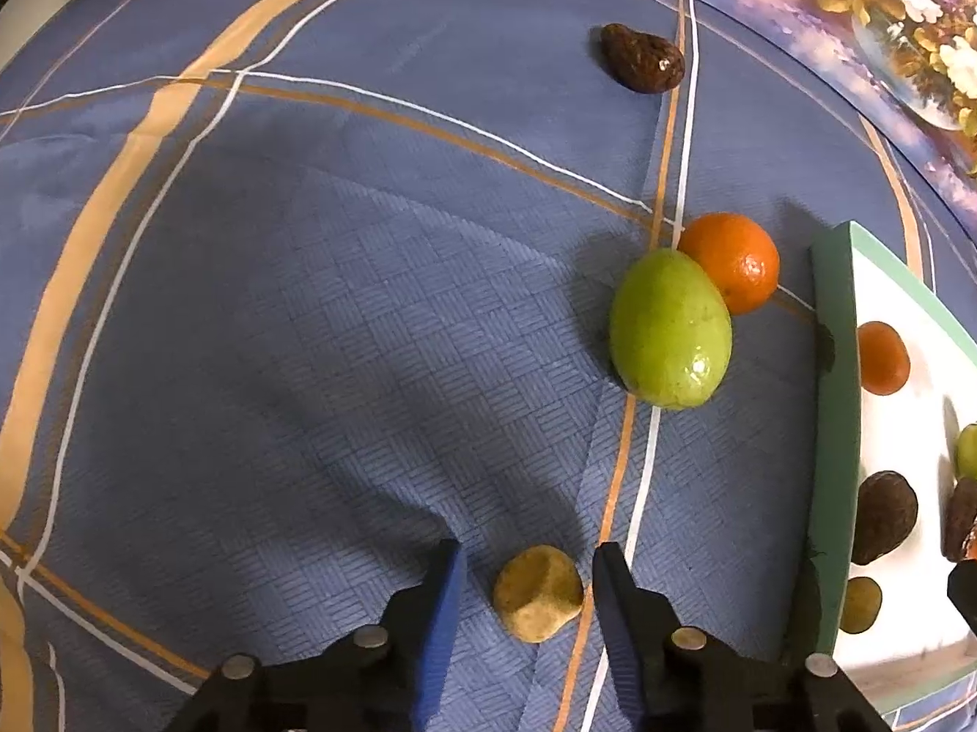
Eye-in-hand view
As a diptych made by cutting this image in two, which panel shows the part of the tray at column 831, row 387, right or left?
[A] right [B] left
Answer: [A] right
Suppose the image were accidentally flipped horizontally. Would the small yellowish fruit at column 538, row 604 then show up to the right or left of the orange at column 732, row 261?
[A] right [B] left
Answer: [A] right
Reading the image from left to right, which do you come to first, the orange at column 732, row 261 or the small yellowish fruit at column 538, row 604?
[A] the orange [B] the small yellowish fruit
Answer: [B] the small yellowish fruit
